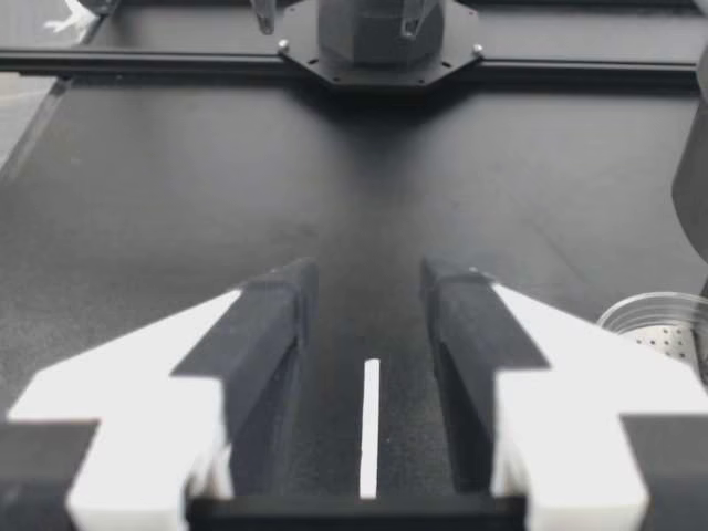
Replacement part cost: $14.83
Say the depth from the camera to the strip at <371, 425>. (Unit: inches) around 16.9 in
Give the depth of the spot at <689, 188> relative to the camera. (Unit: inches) around 10.5 in
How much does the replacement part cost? The replacement part costs $14.83.
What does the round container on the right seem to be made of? It seems to be made of clear plastic or glass.
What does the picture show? A black and white gripper reaches over a dark tabletop with a thin pale strip between its fingers, a clear round container on the right and a dark mounted base at the back.
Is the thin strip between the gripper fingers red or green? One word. White
